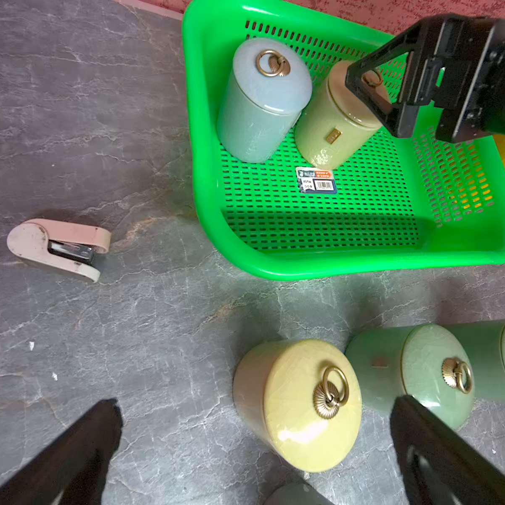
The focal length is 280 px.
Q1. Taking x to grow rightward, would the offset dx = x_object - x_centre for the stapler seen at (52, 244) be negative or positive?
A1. negative

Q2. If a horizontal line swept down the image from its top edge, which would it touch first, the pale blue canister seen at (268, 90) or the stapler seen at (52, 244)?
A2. the pale blue canister

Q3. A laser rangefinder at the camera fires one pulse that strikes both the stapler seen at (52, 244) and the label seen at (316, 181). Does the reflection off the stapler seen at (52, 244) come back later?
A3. no

